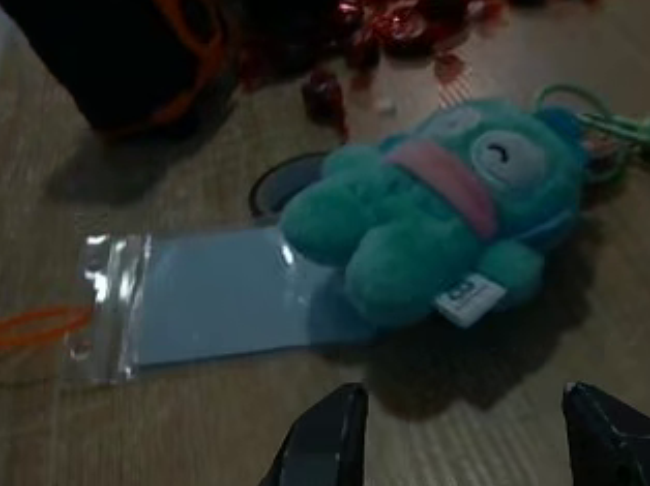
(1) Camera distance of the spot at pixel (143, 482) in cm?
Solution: 24.5
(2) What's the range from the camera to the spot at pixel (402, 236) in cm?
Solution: 24.4
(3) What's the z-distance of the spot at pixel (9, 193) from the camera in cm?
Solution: 39.6
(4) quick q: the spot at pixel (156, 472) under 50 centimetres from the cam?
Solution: yep
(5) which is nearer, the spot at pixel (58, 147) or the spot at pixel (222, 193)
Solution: spot at pixel (222, 193)
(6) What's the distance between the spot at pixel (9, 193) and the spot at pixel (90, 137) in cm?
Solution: 4.7
